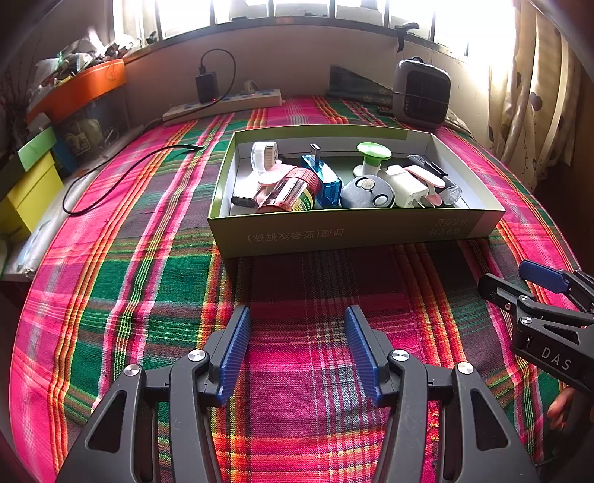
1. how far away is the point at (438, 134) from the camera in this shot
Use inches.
14.0
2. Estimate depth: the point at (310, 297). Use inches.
5.3
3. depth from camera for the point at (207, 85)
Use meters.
0.371
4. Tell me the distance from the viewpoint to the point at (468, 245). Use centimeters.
16.0
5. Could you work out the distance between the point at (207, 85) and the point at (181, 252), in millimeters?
408
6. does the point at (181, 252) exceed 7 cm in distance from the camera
yes
